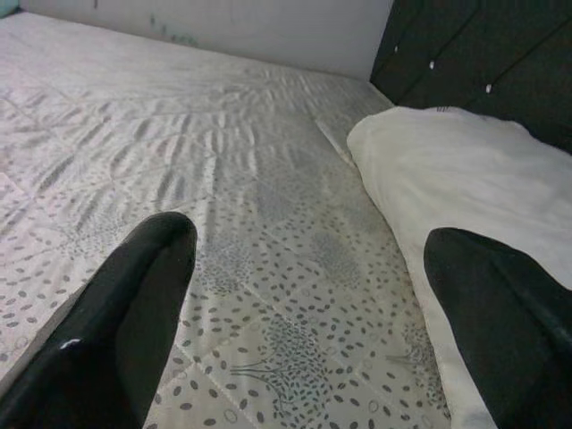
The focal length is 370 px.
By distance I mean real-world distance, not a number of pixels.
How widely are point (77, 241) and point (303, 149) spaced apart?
18.34 inches

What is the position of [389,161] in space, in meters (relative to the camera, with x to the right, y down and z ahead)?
(0.153, -0.082, 0.565)

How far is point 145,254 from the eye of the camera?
74 mm

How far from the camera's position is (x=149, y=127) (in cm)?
66.0

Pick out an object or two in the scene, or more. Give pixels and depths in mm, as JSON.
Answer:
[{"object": "pillow", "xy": [464, 170], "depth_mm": 435}]

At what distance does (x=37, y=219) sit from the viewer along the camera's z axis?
40.2 cm

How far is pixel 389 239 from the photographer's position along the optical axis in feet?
1.762

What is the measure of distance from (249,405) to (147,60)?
1.008 metres

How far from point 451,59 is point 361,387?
88.3cm

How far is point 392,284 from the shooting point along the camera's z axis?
1.480 feet

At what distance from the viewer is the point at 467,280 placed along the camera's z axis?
3.22 inches

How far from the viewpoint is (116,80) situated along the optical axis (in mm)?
825

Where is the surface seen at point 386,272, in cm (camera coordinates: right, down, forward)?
(12.4, 7.5, 47.0)

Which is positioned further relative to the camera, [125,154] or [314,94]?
[314,94]

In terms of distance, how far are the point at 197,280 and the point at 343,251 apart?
0.200 meters

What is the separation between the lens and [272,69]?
1249mm

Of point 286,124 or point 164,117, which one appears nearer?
point 164,117

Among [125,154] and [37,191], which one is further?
[125,154]
